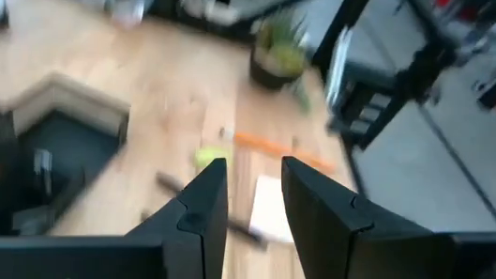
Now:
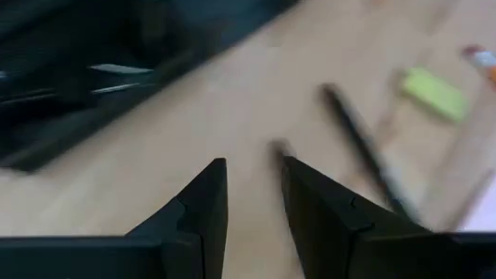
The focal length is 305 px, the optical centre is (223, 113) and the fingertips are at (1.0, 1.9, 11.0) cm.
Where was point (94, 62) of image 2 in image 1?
[12, 213]
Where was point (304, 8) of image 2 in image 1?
[128, 146]
